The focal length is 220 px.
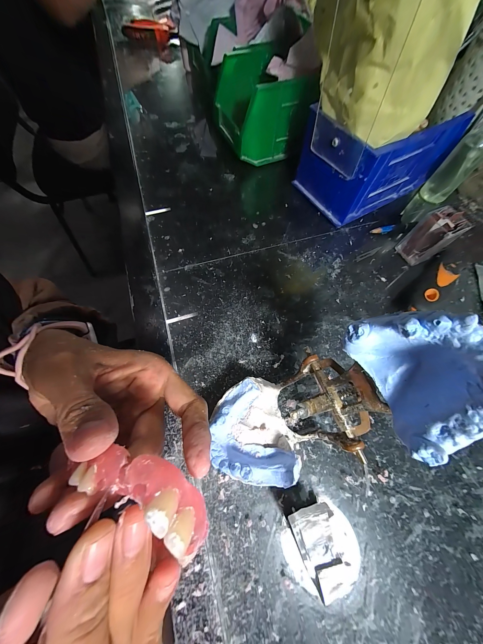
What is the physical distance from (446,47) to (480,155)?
170 millimetres

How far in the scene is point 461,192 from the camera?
0.301 m

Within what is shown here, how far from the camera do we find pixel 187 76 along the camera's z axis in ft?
1.520

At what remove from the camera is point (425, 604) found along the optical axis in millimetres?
148

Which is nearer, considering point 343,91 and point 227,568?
point 227,568

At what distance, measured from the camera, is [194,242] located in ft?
0.878

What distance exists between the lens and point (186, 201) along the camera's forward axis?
0.296m

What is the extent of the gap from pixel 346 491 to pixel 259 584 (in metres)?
0.089

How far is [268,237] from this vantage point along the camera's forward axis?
274mm

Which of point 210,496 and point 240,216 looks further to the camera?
point 240,216

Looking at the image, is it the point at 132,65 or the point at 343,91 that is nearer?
the point at 343,91

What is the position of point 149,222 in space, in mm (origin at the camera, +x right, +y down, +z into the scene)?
(-120, -131, 282)

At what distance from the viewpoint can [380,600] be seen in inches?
5.82

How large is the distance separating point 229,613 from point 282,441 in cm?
11.1

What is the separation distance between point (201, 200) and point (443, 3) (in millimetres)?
247

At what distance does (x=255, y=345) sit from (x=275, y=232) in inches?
6.06

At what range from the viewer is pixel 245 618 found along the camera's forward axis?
142 mm

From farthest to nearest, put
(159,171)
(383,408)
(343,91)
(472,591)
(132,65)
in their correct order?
(132,65) > (159,171) > (343,91) > (472,591) > (383,408)

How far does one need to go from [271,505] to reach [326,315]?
17.6cm

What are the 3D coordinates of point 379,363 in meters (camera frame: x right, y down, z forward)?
(0.075, 0.023, 0.118)

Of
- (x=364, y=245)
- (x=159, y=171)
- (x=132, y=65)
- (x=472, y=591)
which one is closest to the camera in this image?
(x=472, y=591)

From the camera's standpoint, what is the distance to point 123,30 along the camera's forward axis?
20.01 inches

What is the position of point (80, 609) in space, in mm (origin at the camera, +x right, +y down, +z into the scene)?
(-46, 83, 62)
